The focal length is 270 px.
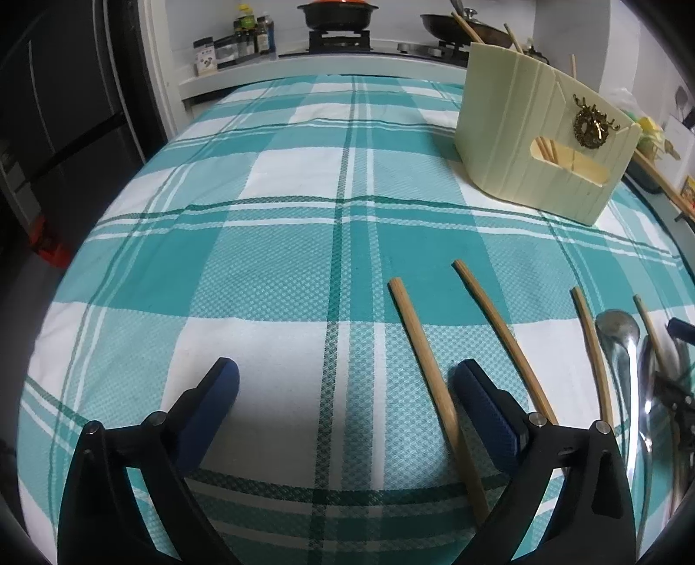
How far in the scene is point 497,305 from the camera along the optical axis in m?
0.130

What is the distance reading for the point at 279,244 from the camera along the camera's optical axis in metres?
0.155

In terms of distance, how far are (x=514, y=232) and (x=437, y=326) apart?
106 millimetres

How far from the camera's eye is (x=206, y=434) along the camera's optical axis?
7.3 centimetres

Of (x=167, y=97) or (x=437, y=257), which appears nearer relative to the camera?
(x=437, y=257)

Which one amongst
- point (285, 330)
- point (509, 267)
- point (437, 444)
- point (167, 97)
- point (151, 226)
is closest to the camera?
point (437, 444)

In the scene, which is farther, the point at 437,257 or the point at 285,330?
the point at 437,257

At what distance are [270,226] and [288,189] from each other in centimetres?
4.3

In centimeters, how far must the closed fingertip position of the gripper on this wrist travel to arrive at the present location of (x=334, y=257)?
5.5

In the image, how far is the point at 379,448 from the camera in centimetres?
9.2

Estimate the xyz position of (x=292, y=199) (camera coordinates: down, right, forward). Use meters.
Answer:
(-0.063, -0.037, 0.181)

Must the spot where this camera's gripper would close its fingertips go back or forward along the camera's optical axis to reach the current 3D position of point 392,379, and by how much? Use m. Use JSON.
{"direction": "back", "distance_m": 0.022}

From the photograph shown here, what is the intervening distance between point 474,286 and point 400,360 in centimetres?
5.9

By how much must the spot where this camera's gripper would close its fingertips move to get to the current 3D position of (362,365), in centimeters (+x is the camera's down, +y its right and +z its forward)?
(-0.1, 0.8, -1.8)

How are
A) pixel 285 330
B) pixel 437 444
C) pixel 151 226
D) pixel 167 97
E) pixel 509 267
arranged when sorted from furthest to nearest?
pixel 167 97, pixel 151 226, pixel 509 267, pixel 285 330, pixel 437 444

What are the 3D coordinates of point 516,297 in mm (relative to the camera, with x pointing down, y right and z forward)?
(6, 98, 132)

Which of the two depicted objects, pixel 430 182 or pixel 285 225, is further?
pixel 430 182

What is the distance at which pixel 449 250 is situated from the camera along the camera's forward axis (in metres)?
0.153

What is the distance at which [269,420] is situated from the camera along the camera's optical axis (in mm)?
98

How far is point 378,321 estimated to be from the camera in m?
0.125

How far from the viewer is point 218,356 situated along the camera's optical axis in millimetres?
114

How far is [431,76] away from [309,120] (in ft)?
1.323

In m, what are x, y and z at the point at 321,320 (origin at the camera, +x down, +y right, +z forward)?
(0.015, -0.011, 0.126)

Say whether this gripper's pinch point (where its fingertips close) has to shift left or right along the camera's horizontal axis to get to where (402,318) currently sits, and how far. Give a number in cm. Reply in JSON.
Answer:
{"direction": "right", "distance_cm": 2.8}

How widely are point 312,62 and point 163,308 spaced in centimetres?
59.6

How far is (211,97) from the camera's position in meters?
0.483

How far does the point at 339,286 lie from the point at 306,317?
0.078 feet
